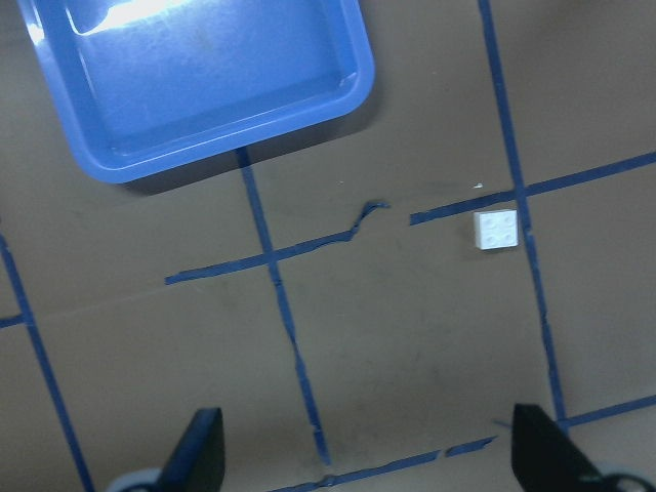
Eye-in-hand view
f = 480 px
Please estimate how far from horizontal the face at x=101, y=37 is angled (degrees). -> 1°
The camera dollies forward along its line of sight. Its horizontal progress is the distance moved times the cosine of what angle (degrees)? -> 82°
